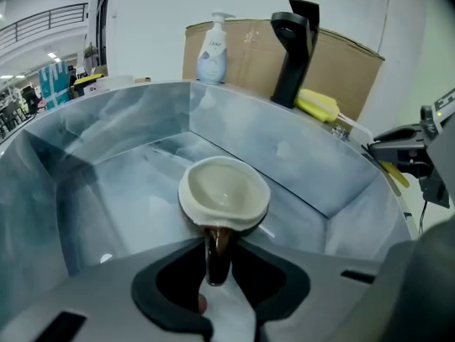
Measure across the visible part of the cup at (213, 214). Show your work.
Real size ~ 6.8 cm
Edge pixels: (178, 193), (240, 231)
Size in pixels = sqrt((240 - 178)**2 + (231 - 193)**2) = 73 px
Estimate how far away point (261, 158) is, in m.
0.24
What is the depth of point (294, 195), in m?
0.23
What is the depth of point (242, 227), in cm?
11.1
